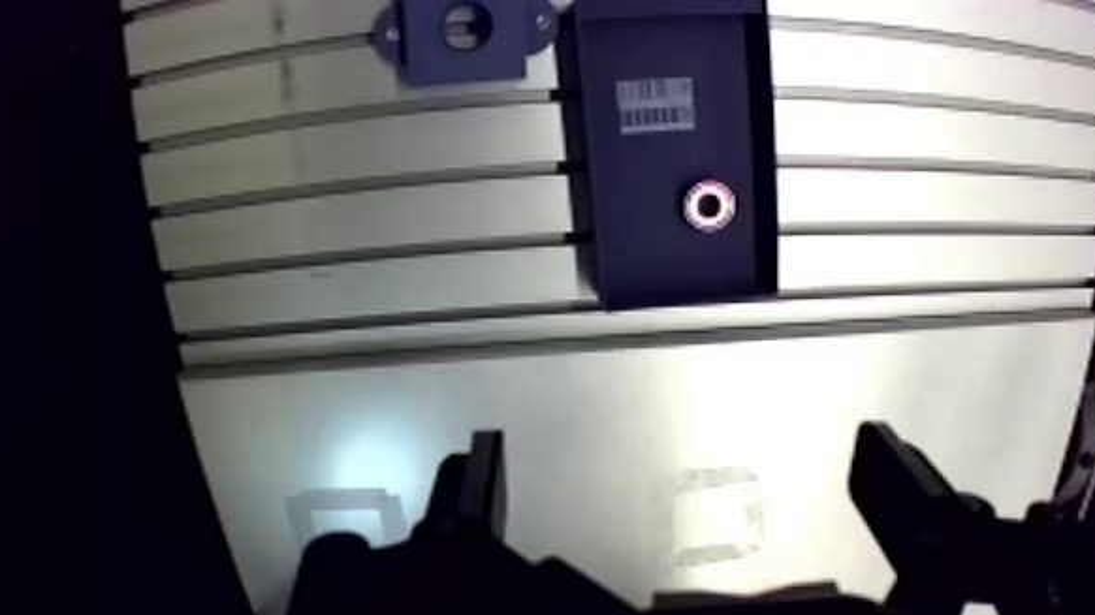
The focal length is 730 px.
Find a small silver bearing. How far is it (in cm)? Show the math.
Position in the image: (710, 205)
Edge pixels: (710, 181), (710, 232)
Apparent size = 232 - 181 = 51 px
True size: about 3.5 cm
Depth = focal length * true size / apparent size = 730 * 3.5 / 51 = 50.1 cm
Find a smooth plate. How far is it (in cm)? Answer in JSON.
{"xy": [512, 405], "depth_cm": 53.3}
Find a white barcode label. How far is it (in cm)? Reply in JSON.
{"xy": [655, 106], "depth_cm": 45.5}
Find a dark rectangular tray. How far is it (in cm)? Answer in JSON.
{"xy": [674, 254], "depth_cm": 49.6}
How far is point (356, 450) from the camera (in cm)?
53.8
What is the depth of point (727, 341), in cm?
52.4
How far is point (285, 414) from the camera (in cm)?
52.4
